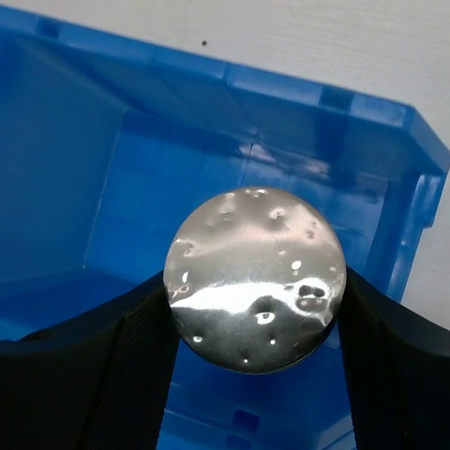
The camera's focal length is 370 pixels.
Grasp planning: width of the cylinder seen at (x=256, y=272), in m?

0.057 metres.

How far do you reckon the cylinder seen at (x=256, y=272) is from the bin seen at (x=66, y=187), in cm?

17.6 centimetres.

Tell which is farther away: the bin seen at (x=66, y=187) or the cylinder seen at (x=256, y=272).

The bin.

